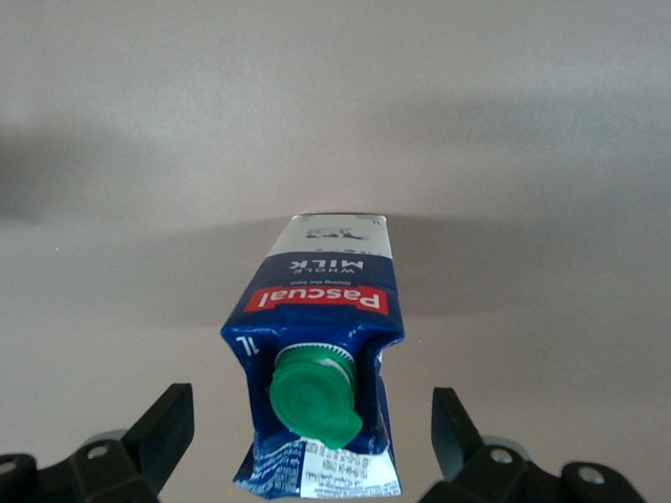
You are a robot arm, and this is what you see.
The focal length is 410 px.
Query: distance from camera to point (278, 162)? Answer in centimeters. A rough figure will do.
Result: 31
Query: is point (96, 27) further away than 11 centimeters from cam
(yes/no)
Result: Yes
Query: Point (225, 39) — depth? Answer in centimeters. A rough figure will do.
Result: 28
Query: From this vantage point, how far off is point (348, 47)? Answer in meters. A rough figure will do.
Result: 0.28
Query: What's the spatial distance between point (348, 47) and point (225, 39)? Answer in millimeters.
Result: 86
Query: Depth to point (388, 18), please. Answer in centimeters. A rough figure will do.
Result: 28
